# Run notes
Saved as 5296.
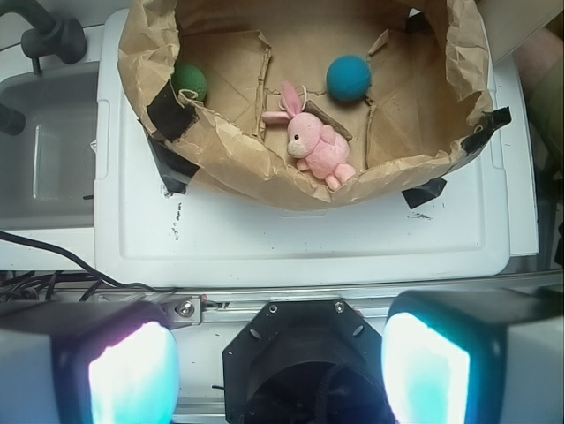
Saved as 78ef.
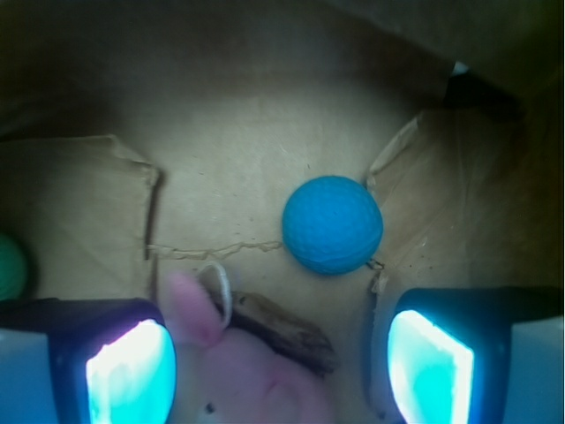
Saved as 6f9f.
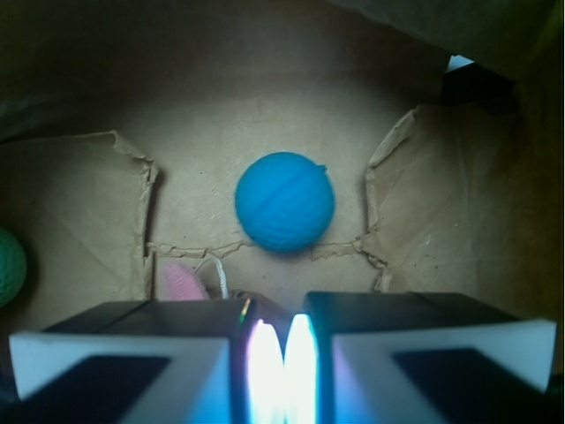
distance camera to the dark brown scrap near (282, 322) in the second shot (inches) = 4.8
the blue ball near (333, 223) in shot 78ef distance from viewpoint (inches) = 4.3
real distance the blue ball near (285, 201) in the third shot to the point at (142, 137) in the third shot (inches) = 3.2
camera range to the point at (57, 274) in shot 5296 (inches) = 11.4
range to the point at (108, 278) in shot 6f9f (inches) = 5.2
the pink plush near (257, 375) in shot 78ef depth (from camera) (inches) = 4.1
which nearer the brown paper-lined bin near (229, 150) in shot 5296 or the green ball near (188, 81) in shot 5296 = brown paper-lined bin
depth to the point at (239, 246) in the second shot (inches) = 5.4
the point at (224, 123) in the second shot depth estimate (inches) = 5.4
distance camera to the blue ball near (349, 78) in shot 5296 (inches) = 10.2
